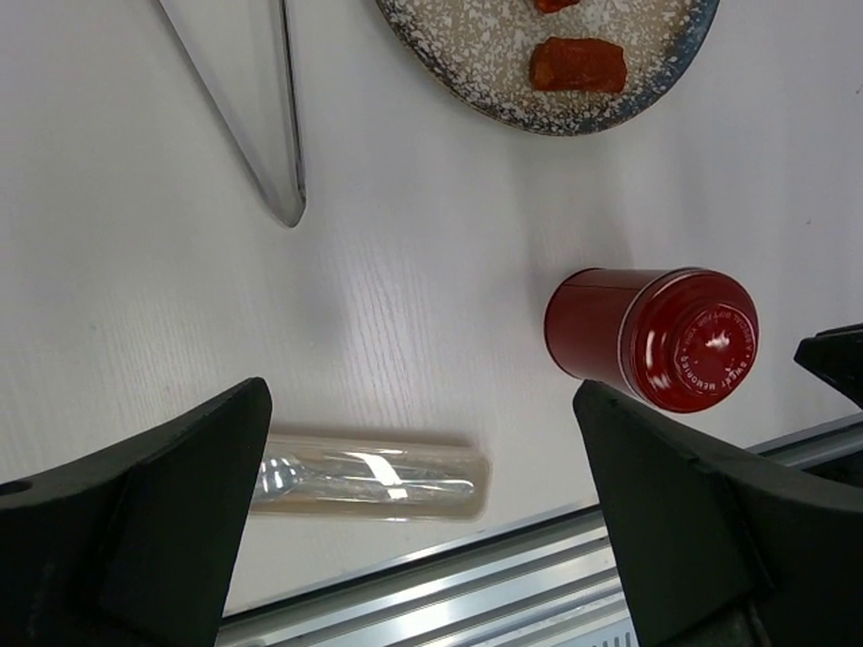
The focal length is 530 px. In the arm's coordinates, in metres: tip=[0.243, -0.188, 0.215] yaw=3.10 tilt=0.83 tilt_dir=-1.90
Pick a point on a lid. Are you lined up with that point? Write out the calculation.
Lid: pixel (691, 329)
Going straight down, the gripper lands at: (336, 332)
Offset right in the picture ~ 0.174 m
Offset up in the picture ~ 0.011 m
Picture right, in the arm's axes = (cos(yaw), sin(yaw)) = (cos(3.10), sin(3.10)) = (-0.999, 0.042)
Picture up, in the arm's axes = (-sin(yaw), cos(yaw)) = (-0.042, -0.999)
Move = offset right * picture right + offset up * picture up = 0.174 * (-0.999, 0.042) + 0.011 * (-0.042, -0.999) = (-0.174, -0.004) m
Goal = tip + move = (0.243, -0.188) + (-0.174, -0.004) = (0.069, -0.192) m
Length of the move = sqrt((-0.174)**2 + (-0.004)**2) = 0.174 m
Lined up (within 0.02 m)? 0.174 >= 0.02, so no
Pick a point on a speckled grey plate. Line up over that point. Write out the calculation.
Speckled grey plate: pixel (475, 43)
Going straight down, the gripper lands at: (336, 332)
Offset right in the picture ~ 0.088 m
Offset up in the picture ~ 0.192 m
Picture right, in the arm's axes = (cos(yaw), sin(yaw)) = (cos(3.10), sin(3.10)) = (-0.999, 0.042)
Picture up, in the arm's axes = (-sin(yaw), cos(yaw)) = (-0.042, -0.999)
Move = offset right * picture right + offset up * picture up = 0.088 * (-0.999, 0.042) + 0.192 * (-0.042, -0.999) = (-0.096, -0.188) m
Goal = tip + move = (0.243, -0.188) + (-0.096, -0.188) = (0.147, -0.376) m
Length of the move = sqrt((-0.096)**2 + (-0.188)**2) = 0.211 m
Lined up before moving (within 0.02 m)? 0.211 >= 0.02, so no
